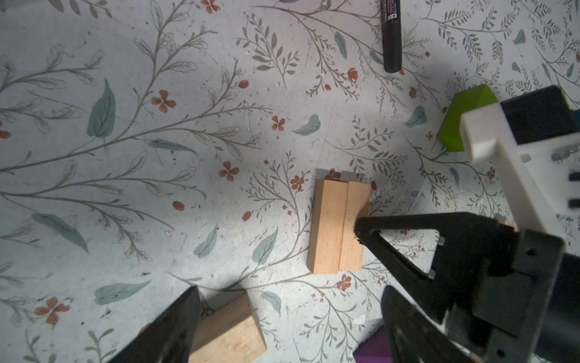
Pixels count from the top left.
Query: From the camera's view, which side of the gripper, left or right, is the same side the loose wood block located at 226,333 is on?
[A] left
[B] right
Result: A
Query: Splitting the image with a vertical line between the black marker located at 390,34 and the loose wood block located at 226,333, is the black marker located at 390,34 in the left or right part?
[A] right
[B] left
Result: A
